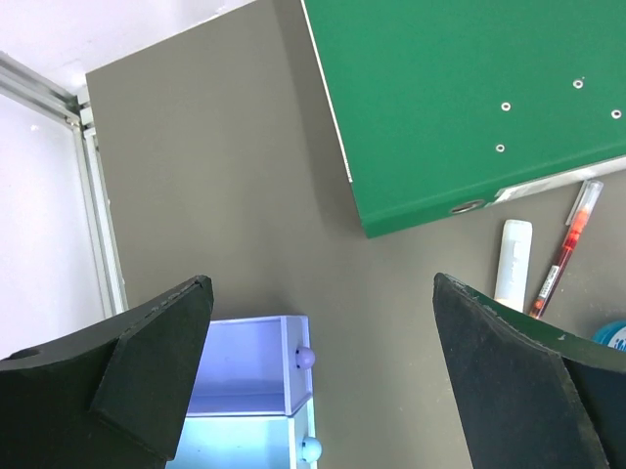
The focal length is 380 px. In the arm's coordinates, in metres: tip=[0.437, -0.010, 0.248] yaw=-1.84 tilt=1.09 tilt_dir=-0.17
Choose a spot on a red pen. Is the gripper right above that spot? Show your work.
Red pen: pixel (592, 188)
Going straight down, the gripper lands at: (370, 303)
Error right in the image ≈ 0.200 m
Error up in the image ≈ 0.097 m
Image right, in the arm's axes = (cos(yaw), sin(yaw)) = (cos(-1.84), sin(-1.84)) = (-0.266, -0.964)
Image up, in the arm's axes = (-sin(yaw), cos(yaw)) = (0.964, -0.266)
Move = error right · image right + error up · image up = 0.200 · (-0.266, -0.964) + 0.097 · (0.964, -0.266) = (0.040, -0.219) m
Goal = tip + move = (0.437, -0.010) + (0.040, -0.219) = (0.477, -0.229) m
Distance to move = √(0.040² + (-0.219)²) = 0.223 m
Lined up (within 0.02 m)? 0.223 ≥ 0.02, so no
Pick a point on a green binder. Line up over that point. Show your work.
Green binder: pixel (470, 105)
Going straight down, the gripper lands at: (370, 303)
Error right in the image ≈ 0.089 m
Error up in the image ≈ 0.146 m
Image right, in the arm's axes = (cos(yaw), sin(yaw)) = (cos(-1.84), sin(-1.84)) = (-0.266, -0.964)
Image up, in the arm's axes = (-sin(yaw), cos(yaw)) = (0.964, -0.266)
Move = error right · image right + error up · image up = 0.089 · (-0.266, -0.964) + 0.146 · (0.964, -0.266) = (0.117, -0.125) m
Goal = tip + move = (0.437, -0.010) + (0.117, -0.125) = (0.554, -0.135) m
Distance to move = √(0.117² + (-0.125)²) = 0.171 m
Lined up before moving (within 0.02 m)? 0.171 ≥ 0.02, so no
